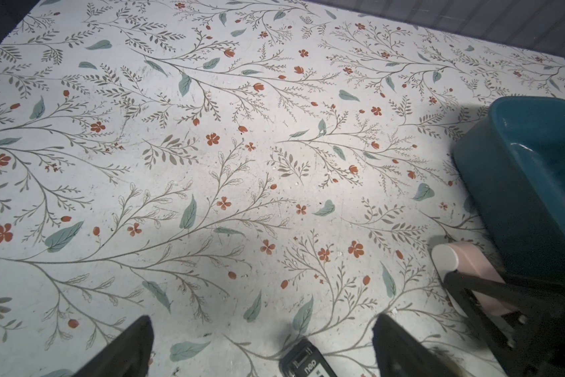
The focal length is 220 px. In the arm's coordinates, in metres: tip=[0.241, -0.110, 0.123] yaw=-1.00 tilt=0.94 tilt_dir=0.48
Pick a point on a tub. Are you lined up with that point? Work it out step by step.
Tub: pixel (512, 193)
Going straight down, the gripper lands at: (243, 325)
Gap right in the image ≈ 0.267 m
Gap up in the image ≈ 0.111 m
Image right, in the arm's axes = (cos(yaw), sin(yaw)) = (cos(-1.00), sin(-1.00)) = (0.540, -0.841)
Image up, in the arm's axes = (-sin(yaw), cos(yaw)) = (0.841, 0.540)
Move = gap right · image right + gap up · image up = 0.267 · (0.540, -0.841) + 0.111 · (0.841, 0.540) = (0.238, -0.165) m
Target = tip + move = (0.241, -0.110) + (0.238, -0.165) = (0.479, -0.275) m
Distance to move = √(0.238² + (-0.165)²) = 0.290 m
Lined up (within 0.02 m)? 0.290 ≥ 0.02, so no
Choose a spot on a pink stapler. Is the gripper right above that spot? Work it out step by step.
Pink stapler: pixel (468, 266)
Going straight down, the gripper lands at: (243, 325)
Gap right in the image ≈ 0.206 m
Gap up in the image ≈ 0.045 m
Image right, in the arm's axes = (cos(yaw), sin(yaw)) = (cos(-1.00), sin(-1.00)) = (0.540, -0.841)
Image up, in the arm's axes = (-sin(yaw), cos(yaw)) = (0.841, 0.540)
Move = gap right · image right + gap up · image up = 0.206 · (0.540, -0.841) + 0.045 · (0.841, 0.540) = (0.149, -0.149) m
Target = tip + move = (0.241, -0.110) + (0.149, -0.149) = (0.390, -0.259) m
Distance to move = √(0.149² + (-0.149)²) = 0.211 m
Lined up (within 0.02 m)? 0.211 ≥ 0.02, so no
